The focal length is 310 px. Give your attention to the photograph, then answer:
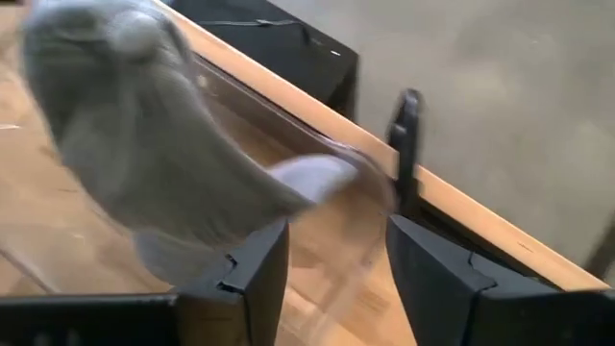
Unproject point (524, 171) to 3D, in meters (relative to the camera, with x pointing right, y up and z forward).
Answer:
(0.738, 0.007, 1.065)

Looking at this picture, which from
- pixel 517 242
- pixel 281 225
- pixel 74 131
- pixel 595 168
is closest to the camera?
pixel 281 225

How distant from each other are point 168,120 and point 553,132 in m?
1.316

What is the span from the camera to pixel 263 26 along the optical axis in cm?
69.3

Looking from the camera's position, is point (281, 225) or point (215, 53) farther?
point (215, 53)

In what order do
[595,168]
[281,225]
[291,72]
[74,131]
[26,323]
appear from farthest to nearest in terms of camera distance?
1. [595,168]
2. [291,72]
3. [74,131]
4. [281,225]
5. [26,323]

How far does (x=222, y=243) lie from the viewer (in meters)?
0.155

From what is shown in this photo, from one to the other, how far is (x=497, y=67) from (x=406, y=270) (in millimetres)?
1309

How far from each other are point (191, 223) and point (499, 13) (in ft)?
4.667

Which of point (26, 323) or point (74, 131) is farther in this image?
point (74, 131)

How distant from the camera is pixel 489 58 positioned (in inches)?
45.10

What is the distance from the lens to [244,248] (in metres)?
0.076

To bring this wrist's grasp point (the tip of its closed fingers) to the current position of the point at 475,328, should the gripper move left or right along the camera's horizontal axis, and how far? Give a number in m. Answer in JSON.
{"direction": "right", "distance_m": 0.021}

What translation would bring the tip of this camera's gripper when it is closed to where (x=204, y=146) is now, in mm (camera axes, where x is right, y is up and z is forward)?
(-59, 31, 29)

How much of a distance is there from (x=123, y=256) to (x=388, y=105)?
1.059 m

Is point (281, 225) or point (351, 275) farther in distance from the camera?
point (351, 275)

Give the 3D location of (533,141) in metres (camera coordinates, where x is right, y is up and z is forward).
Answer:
(0.781, 0.113, 1.078)

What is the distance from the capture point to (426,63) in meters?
1.174

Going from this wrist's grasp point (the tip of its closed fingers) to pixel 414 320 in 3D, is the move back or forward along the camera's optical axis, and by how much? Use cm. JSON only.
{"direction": "back", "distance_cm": 2.5}

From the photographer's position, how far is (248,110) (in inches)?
10.84

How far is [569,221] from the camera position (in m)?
1.020

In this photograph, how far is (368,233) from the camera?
252mm

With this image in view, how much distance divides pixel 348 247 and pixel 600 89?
133.1 centimetres

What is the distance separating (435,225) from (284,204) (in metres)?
0.142

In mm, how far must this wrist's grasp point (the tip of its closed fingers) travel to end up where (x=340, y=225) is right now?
149

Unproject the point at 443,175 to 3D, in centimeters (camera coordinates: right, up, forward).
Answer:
(46.8, -0.6, 109.9)

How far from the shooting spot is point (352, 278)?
24.8 cm
